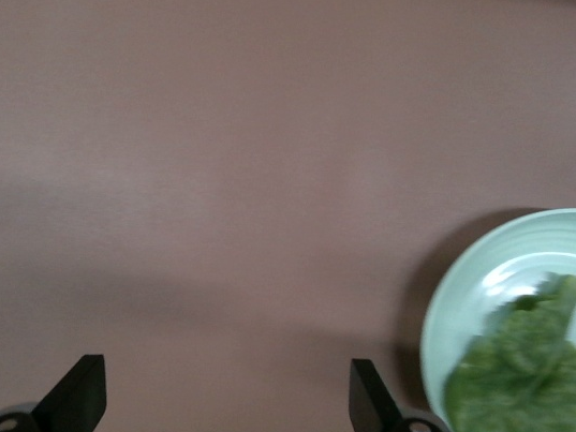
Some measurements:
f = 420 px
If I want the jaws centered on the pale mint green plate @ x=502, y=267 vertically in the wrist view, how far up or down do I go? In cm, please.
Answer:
In the eye-in-hand camera, the up/down gap between the gripper's aim and the pale mint green plate is 1.6 cm up.
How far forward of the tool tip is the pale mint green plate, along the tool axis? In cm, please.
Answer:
Along the tool axis, the pale mint green plate sits beyond the tool tip by 13.9 cm.
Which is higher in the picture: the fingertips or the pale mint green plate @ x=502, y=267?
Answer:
In the picture, the pale mint green plate @ x=502, y=267 appears higher than the fingertips.
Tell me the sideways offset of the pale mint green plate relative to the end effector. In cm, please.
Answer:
The left/right gap between the gripper fingers and the pale mint green plate measures 19.1 cm to the right.
